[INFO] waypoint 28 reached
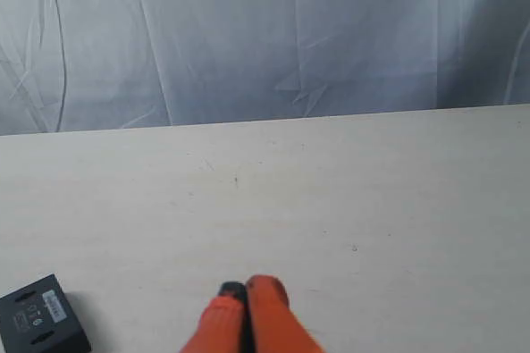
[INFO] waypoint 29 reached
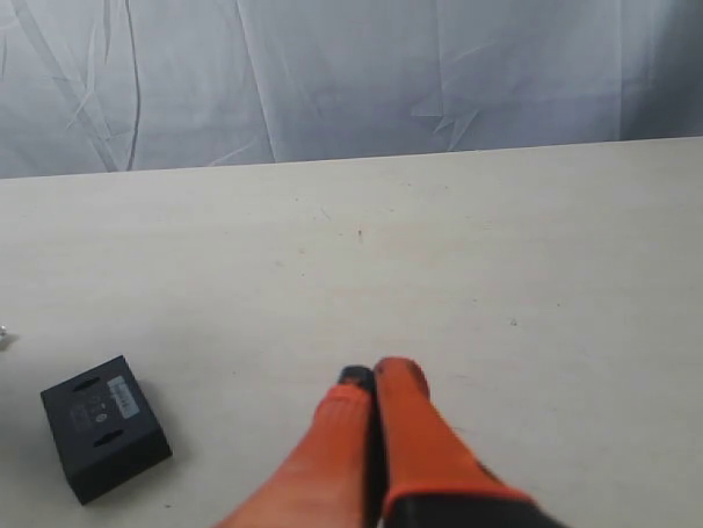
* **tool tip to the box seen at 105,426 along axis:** 17.9 centimetres
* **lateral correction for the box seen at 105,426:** Left: 15.2 centimetres
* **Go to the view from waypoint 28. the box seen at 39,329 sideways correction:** Left: 15.2 centimetres
